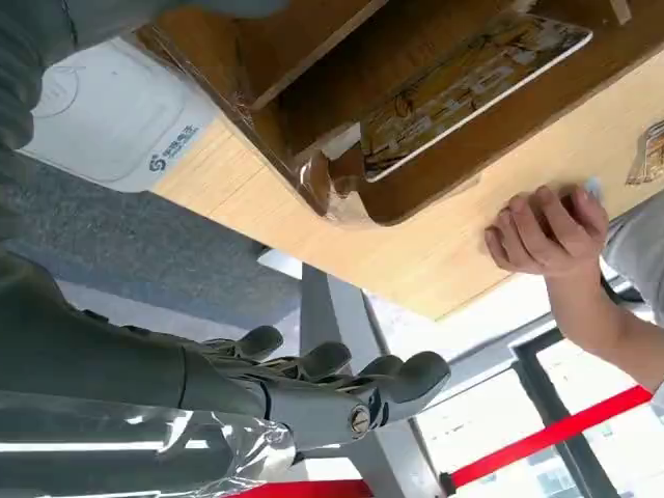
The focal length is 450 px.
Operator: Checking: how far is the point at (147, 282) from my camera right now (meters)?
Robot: 1.569
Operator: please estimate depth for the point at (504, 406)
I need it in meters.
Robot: 3.475
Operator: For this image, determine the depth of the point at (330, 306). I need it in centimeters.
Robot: 139.2
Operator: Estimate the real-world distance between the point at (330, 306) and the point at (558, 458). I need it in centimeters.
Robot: 262.0
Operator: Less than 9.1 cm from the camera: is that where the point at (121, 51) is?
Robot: No.
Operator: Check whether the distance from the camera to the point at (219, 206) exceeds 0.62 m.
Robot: No.
